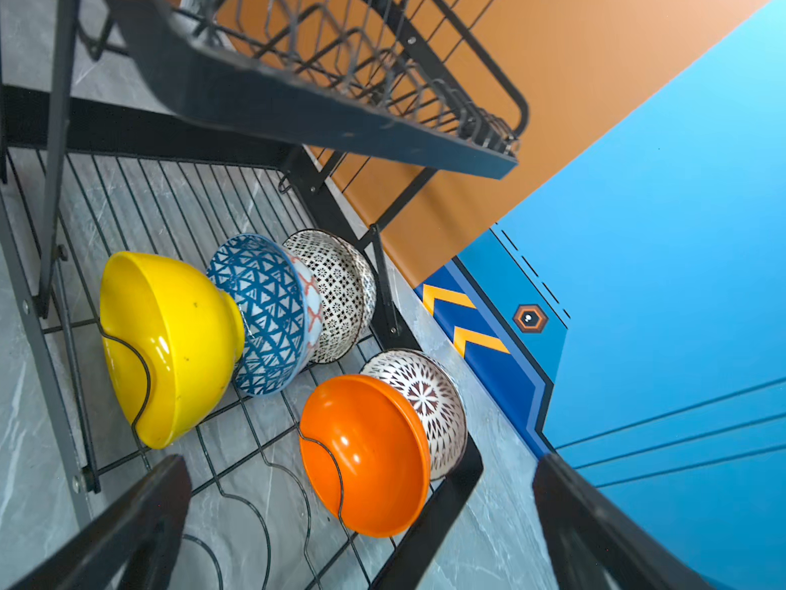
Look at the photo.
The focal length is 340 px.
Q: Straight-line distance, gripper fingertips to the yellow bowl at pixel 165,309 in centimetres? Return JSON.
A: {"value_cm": 13.9}
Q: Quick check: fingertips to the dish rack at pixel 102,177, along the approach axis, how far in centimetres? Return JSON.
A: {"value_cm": 25.8}
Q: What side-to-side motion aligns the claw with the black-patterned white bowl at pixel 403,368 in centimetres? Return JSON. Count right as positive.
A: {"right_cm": 2.9}
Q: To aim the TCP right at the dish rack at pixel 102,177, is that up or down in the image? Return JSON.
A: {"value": "up"}
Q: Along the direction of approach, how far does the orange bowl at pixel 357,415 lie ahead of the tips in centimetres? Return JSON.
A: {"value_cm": 14.8}
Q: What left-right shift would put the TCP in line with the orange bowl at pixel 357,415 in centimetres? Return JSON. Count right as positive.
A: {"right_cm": -1.2}
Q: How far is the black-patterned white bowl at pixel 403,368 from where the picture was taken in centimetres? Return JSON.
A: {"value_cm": 29.9}
